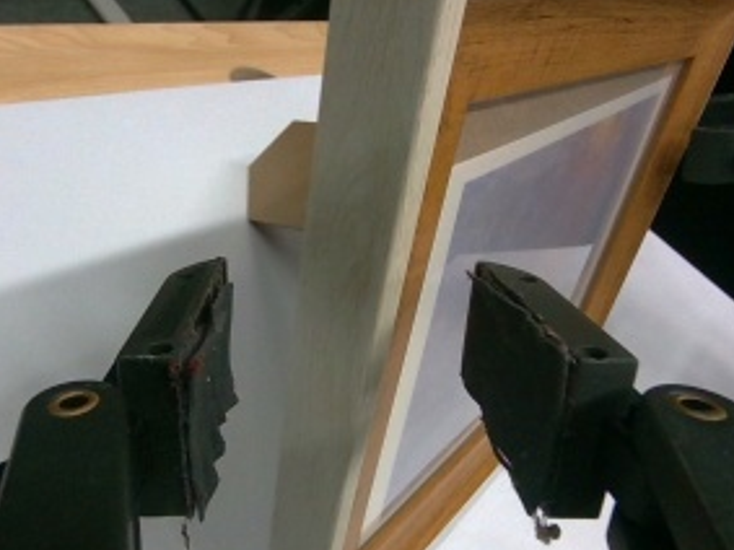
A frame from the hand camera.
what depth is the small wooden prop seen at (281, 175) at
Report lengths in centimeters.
29.4 cm

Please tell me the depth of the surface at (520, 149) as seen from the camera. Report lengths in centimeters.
13.5 cm

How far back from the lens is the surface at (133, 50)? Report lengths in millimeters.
387 mm

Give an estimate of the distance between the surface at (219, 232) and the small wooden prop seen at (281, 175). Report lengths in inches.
1.7 in

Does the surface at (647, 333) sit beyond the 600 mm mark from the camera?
no

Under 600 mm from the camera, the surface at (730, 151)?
yes

